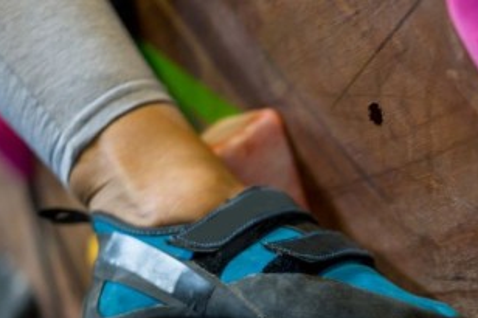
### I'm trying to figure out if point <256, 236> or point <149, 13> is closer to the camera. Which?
point <256, 236>

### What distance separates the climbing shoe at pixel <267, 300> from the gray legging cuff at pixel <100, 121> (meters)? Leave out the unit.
0.183

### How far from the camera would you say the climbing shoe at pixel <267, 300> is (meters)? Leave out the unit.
0.966

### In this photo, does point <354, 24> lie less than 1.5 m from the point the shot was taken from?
yes

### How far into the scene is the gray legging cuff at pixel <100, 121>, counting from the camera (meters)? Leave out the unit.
1.063

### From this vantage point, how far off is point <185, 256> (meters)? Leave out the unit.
1.011

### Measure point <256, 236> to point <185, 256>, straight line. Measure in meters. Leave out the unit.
0.043

